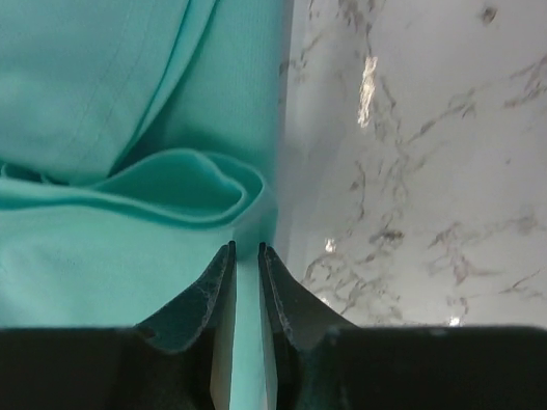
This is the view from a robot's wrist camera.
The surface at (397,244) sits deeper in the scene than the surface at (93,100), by 2 cm.
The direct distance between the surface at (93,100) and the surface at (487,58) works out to 13 cm.
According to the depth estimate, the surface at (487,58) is 13 cm from the camera.
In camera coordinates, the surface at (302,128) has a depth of 14 cm.
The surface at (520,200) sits 15 cm from the camera.
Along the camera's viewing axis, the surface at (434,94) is 13 cm out.
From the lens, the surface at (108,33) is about 13 cm away.
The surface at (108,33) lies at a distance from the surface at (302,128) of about 7 cm.
